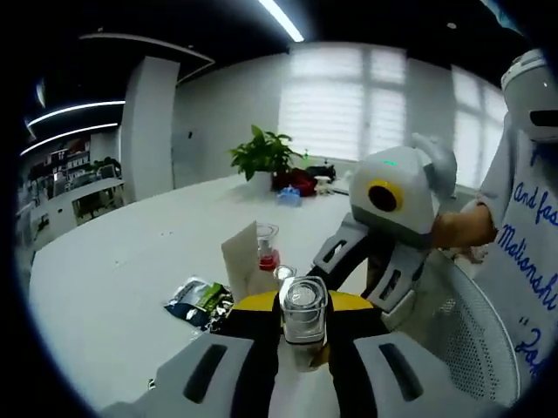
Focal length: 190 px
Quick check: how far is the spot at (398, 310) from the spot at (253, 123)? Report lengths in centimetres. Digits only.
270.8

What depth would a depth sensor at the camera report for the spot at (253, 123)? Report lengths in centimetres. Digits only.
234.5

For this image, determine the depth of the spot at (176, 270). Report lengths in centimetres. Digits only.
35.2

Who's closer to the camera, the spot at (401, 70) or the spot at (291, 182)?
spot at (291, 182)

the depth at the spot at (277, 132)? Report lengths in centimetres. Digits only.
230.5

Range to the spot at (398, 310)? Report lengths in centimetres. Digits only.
10.8

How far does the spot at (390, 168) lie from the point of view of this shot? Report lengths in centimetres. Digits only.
10.9

